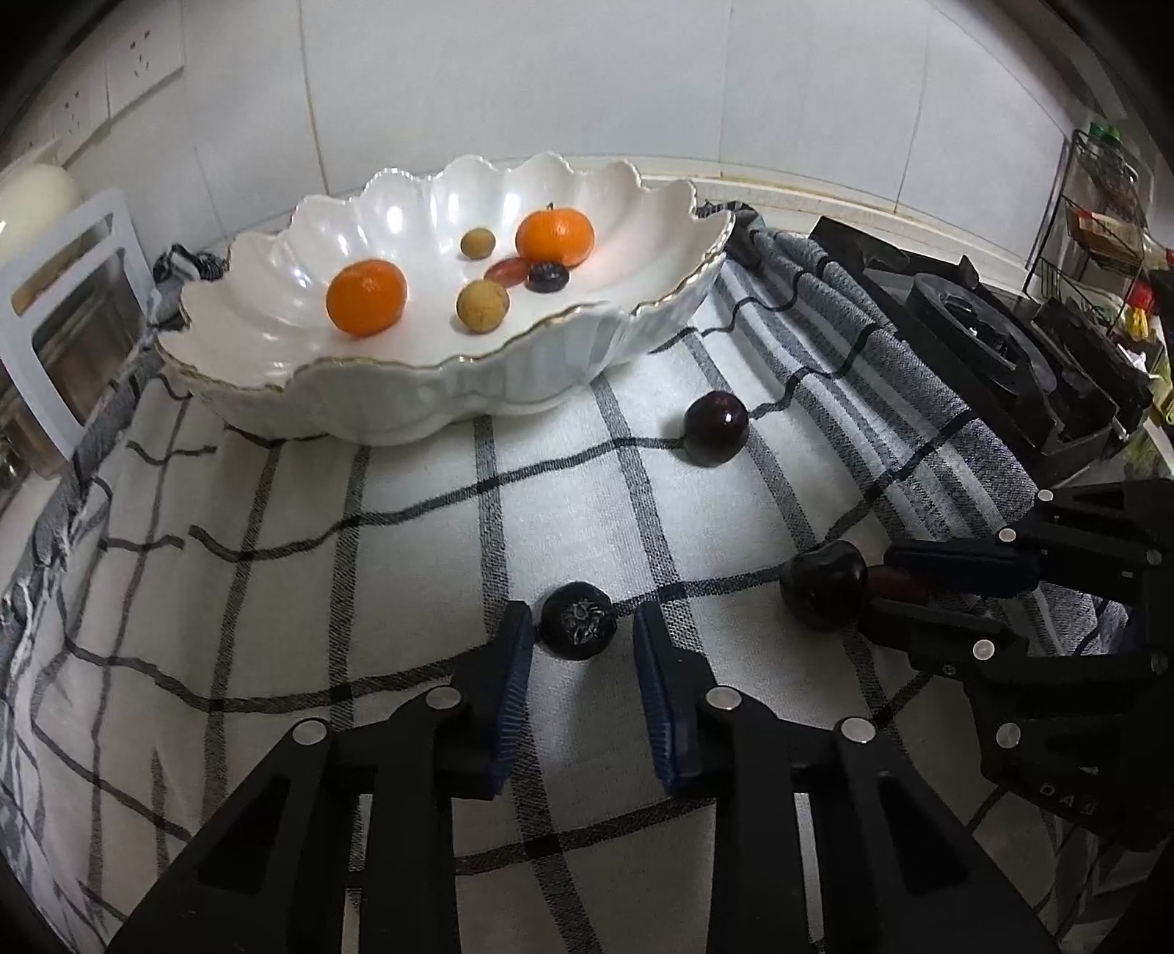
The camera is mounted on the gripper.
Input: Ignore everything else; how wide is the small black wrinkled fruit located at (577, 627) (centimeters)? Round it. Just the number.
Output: 2
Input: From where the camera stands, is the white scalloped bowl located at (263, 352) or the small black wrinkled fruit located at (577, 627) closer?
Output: small black wrinkled fruit
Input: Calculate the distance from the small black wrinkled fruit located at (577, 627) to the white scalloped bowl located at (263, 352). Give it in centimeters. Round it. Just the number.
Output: 21
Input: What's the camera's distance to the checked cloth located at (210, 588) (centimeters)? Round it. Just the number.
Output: 13
